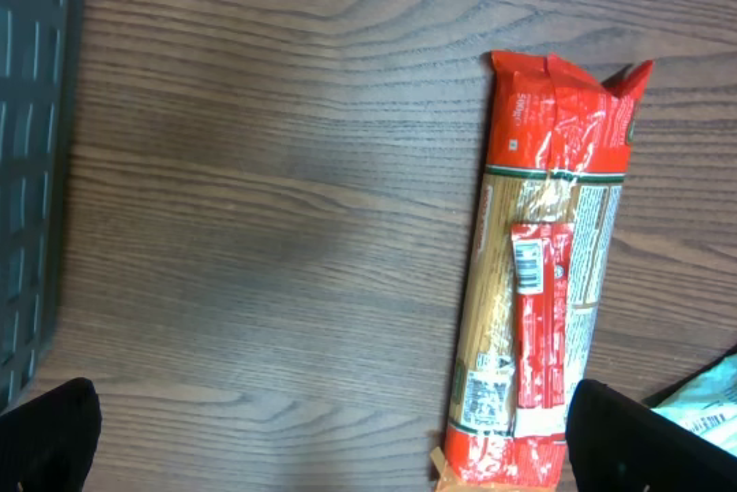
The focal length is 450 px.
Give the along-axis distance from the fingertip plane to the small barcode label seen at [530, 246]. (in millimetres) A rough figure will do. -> 160
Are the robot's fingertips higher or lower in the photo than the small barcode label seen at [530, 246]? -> lower
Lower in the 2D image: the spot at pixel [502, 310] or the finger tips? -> the finger tips
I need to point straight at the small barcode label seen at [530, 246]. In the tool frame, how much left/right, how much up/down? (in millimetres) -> 118 to the right / 40 down
